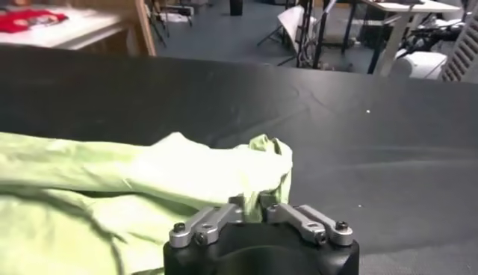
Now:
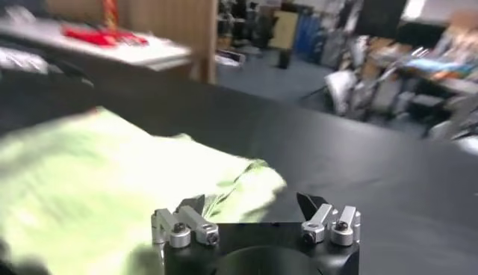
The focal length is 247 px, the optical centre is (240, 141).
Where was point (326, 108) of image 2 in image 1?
[283, 50]
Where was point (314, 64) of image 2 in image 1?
[267, 4]
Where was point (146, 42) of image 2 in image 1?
[66, 18]
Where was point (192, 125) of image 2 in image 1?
[113, 103]
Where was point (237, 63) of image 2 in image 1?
[187, 18]
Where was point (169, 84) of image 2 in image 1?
[92, 64]
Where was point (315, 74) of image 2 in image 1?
[269, 15]
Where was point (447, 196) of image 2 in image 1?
[336, 120]
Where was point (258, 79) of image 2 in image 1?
[211, 32]
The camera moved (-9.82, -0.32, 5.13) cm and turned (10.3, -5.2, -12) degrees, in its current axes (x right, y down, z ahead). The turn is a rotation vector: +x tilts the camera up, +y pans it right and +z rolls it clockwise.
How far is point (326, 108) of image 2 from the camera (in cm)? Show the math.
Same point in image 1: (283, 50)
Lens distortion: small
Corrected for the turn = (283, 50) rotated by (-10.3, 5.2, 12) degrees = (317, 109)
Disparity in x = 317 - 326 = -9 px, too small to triangulate
Estimated depth: about 321.8 cm
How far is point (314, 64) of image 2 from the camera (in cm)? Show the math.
Same point in image 1: (267, 4)
Lens distortion: small
Corrected for the turn = (267, 4) rotated by (-10.3, 5.2, 12) degrees = (309, 65)
Disparity in x = 309 - 314 = -5 px, too small to triangulate
Estimated depth: about 601.6 cm
